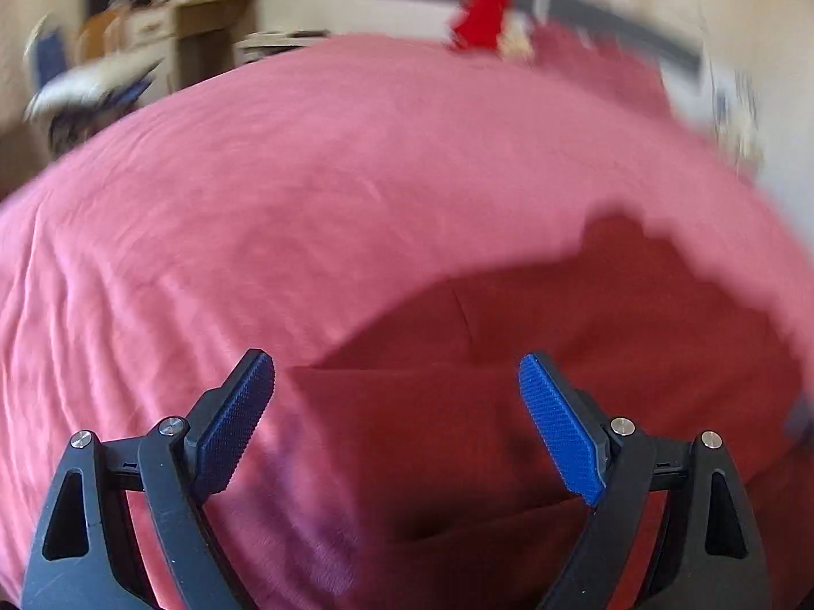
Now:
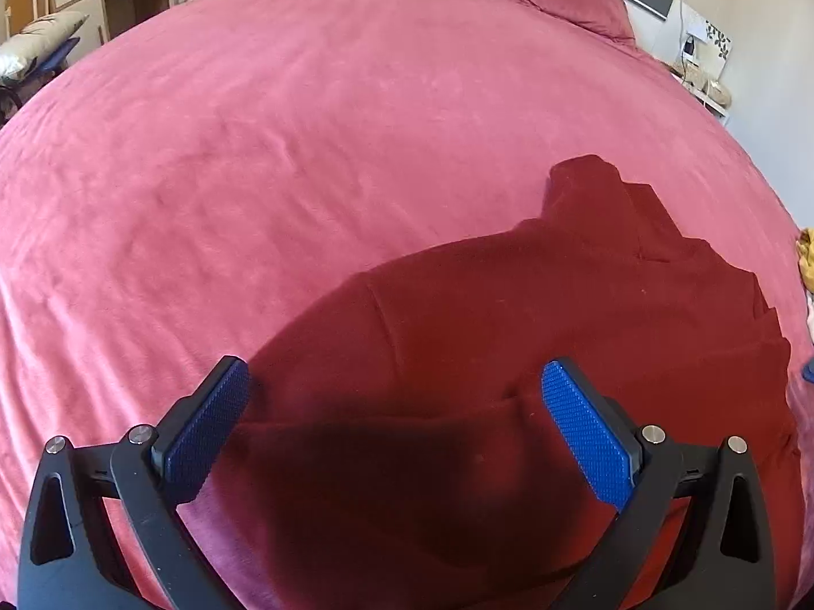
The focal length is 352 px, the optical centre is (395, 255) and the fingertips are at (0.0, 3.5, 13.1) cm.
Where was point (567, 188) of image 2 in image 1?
[598, 236]
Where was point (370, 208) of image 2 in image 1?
[446, 239]
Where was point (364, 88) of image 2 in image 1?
[435, 151]
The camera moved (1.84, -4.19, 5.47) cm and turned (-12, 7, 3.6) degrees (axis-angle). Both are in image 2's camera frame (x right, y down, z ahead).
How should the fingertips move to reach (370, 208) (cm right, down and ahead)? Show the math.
In image 1: (446, 239)
Lens distortion: small
Corrected for the turn = (446, 239) rotated by (12, -7, -3.6) degrees = (400, 162)
Disparity in y = 162 - 208 = -46 px
Pixels from centre = 162 - 255 = -93 px
Depth = (focal length * move down - pixels from centre * move ahead) / disparity = (352 * (-4.19) - (-93) * 5.47) / (-46) = (-1474.88 - (-508.71)) / (-46) = -966.17 / (-46) = 21.0 cm
Right of the camera = (x - centre x) * depth / focal length = (370 - 395) * 21.0 / 352 = -1.5 cm
Down from the camera = (y - centre y) * depth / focal length = (208 - 255) * 21.0 / 352 = -2.8 cm
Offset = (right, down, depth) - fingertips = (-1.5, -2.8, 21.0) - (0.0, 3.5, 13.1) = (-1.5, -6.3, 7.9) cm
Would closing now pinch that exact spot? no
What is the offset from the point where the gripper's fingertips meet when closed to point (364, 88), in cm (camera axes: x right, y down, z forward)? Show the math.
In image 1: (435, 151)
Lens distortion: too large to triangulate
Depth ~ 30.4 cm
Right of the camera ~ -2.9 cm
Down from the camera ~ -15.7 cm
Offset = (right, down, depth) - fingertips = (-2.9, -15.7, 30.4) - (0.0, 3.5, 13.1) = (-2.9, -19.2, 17.3) cm
Would closing now pinch that exact spot? no
